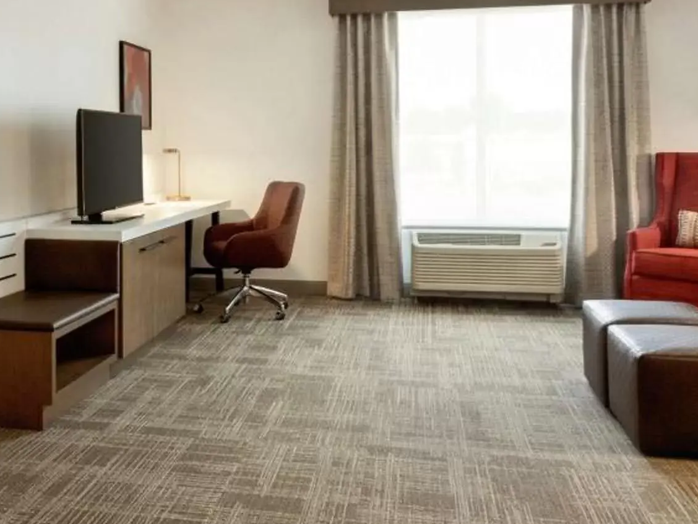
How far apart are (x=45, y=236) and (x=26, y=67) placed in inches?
35.9

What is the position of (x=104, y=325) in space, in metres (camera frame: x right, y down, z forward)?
(-1.29, 0.32, 4.10)

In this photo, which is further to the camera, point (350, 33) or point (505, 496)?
point (350, 33)

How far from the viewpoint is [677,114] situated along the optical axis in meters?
6.07

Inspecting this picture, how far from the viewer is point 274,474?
299 cm

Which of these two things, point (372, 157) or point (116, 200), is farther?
point (372, 157)

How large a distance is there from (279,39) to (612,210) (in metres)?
2.78

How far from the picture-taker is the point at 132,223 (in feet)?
14.3

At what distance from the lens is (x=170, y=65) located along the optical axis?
6309 mm

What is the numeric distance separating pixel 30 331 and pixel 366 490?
4.89 ft

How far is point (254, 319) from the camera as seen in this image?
547 cm

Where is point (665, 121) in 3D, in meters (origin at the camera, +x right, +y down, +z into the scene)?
(2.24, -1.06, 6.08)

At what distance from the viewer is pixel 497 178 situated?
6353 millimetres

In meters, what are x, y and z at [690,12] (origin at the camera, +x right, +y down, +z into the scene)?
(2.40, -1.82, 5.94)

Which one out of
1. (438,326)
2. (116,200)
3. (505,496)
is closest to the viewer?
(505,496)

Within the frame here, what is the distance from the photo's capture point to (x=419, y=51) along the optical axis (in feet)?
20.5

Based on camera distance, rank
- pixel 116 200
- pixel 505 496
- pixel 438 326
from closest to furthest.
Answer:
1. pixel 505 496
2. pixel 116 200
3. pixel 438 326

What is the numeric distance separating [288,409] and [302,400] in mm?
142

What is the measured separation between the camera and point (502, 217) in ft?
20.9

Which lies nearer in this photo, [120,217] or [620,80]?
[120,217]

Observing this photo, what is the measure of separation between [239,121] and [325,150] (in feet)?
2.40

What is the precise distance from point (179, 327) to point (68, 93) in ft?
5.41

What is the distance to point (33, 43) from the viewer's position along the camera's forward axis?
4025 mm
